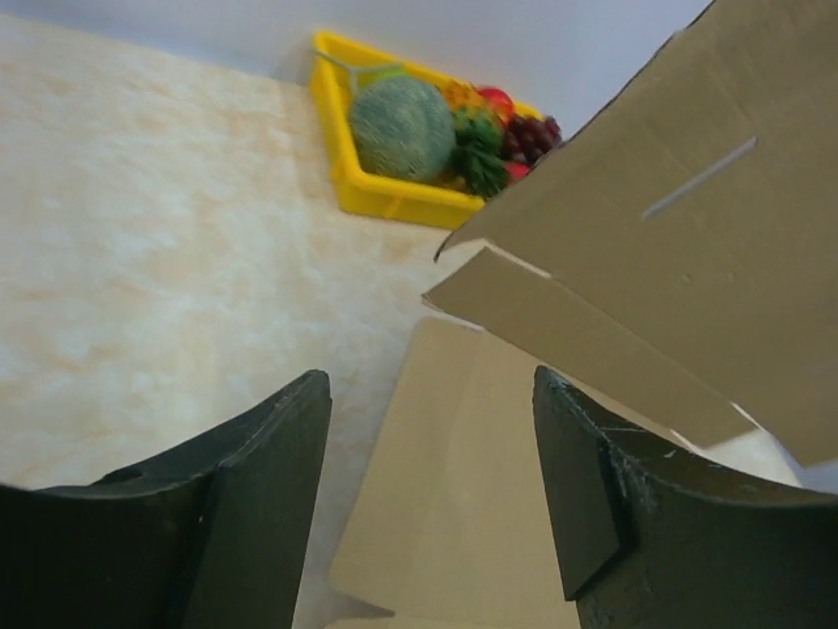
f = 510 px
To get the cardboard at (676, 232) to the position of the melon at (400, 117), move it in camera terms 0.168 m to the left, 0.148 m up and 0.212 m forward.
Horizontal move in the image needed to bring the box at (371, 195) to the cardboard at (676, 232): right.
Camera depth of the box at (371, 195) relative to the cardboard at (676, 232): farther.
